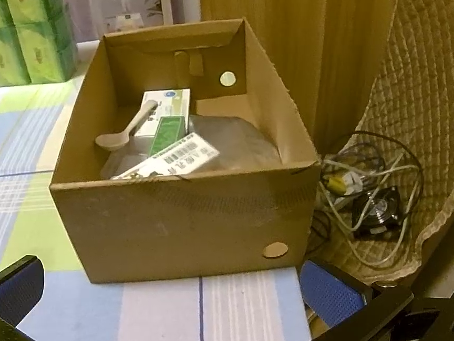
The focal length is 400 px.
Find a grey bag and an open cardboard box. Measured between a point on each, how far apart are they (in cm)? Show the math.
Grey bag: at (237, 143), depth ~ 41.9 cm
Open cardboard box: at (174, 217), depth ~ 31.3 cm
Gap across the image ~ 9.5 cm
Depth gap = 41.9 - 31.3 = 10.6 cm
Total distance = sqrt(gap across the image**2 + depth gap**2) = sqrt(9.5**2 + 10.6**2) = 14.2 cm
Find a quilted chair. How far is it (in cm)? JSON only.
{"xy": [447, 96], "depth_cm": 57.9}
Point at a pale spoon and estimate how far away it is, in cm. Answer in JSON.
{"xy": [115, 140], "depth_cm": 46.2}
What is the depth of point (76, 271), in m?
0.383
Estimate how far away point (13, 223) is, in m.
0.445
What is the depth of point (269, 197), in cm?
30.1
